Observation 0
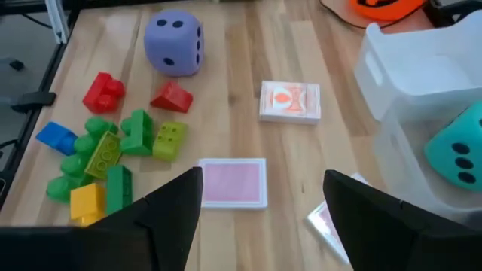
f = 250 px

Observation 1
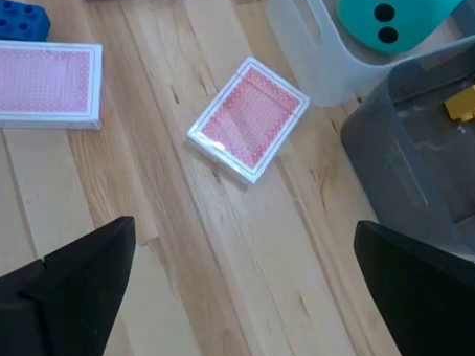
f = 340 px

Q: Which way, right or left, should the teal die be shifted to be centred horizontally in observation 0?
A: Left
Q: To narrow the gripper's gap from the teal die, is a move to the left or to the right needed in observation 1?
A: Right
